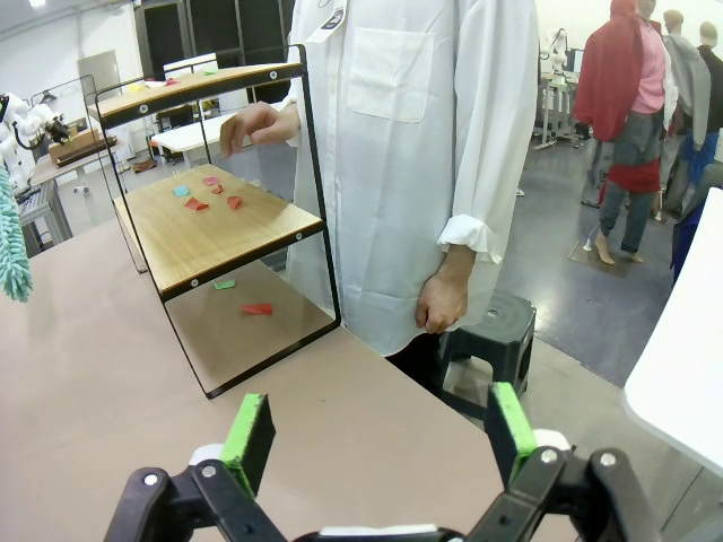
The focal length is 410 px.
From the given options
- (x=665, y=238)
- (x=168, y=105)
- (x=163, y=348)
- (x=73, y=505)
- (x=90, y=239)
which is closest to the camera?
(x=168, y=105)

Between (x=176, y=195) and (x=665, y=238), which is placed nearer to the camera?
(x=176, y=195)

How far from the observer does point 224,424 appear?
431 mm

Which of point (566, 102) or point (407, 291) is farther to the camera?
point (566, 102)

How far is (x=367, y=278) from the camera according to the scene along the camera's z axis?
0.648 meters

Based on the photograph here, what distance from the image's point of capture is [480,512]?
32.5 cm

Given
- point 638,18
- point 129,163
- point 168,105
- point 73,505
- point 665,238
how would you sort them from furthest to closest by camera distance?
point 129,163, point 665,238, point 638,18, point 73,505, point 168,105

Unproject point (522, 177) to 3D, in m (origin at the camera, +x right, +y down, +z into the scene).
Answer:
(1.377, -0.874, 3.234)

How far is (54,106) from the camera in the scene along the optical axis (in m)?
3.932

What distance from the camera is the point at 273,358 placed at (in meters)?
0.511

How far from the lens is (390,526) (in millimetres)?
322

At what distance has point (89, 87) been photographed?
13.976 ft

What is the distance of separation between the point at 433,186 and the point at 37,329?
75.1 cm

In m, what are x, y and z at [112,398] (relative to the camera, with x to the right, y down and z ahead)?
(-0.338, 0.160, 0.463)

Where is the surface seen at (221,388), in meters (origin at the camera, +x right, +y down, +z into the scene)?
(-0.173, 0.135, 0.472)

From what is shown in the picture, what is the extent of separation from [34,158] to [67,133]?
62.0 centimetres

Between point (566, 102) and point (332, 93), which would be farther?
point (566, 102)

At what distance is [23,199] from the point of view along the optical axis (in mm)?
1878

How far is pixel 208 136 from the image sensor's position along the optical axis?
175.4cm

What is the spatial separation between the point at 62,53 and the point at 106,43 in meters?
0.691

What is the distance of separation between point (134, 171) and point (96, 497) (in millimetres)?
5461

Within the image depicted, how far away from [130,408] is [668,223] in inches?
133.46

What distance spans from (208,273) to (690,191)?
3.249 metres
